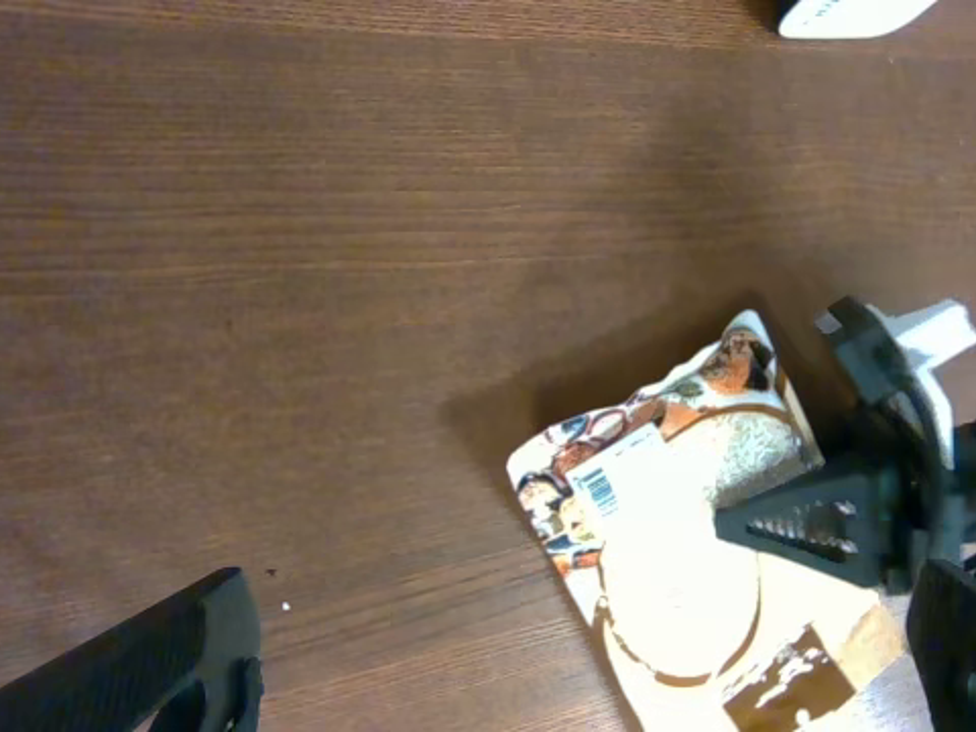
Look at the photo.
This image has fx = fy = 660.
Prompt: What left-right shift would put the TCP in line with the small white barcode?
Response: right by 0.004 meters

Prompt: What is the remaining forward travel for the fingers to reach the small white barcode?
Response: 0.186 meters

